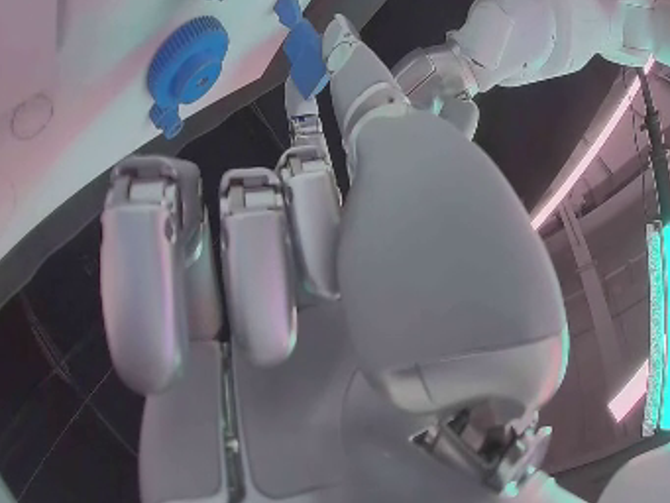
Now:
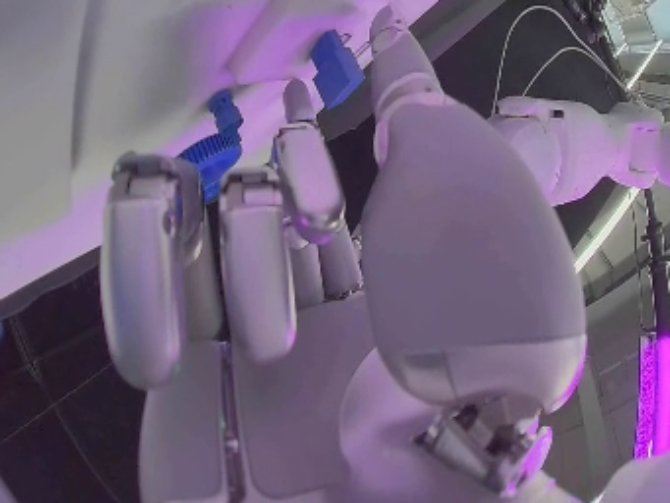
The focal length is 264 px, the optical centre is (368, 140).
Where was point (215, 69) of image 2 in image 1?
out of view
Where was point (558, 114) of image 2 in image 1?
out of view
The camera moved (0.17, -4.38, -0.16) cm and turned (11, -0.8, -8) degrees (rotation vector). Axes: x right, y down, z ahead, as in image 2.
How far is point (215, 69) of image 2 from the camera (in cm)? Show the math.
In image 1: out of view, so can't triangulate
Estimated depth: about 10.2 cm
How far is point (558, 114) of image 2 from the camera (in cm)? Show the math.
In image 1: out of view, so can't triangulate
Estimated depth: about 25.2 cm
